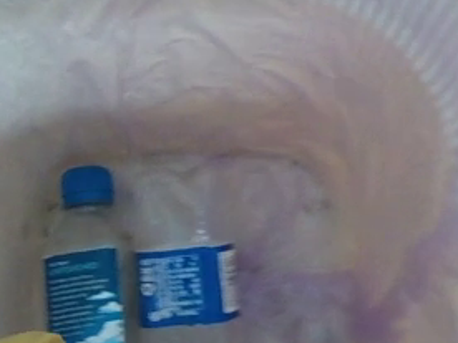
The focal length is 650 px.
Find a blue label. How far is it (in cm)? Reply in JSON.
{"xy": [185, 284], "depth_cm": 35.5}
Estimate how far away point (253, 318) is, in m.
0.404
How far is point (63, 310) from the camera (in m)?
0.347
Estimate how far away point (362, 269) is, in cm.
39.3
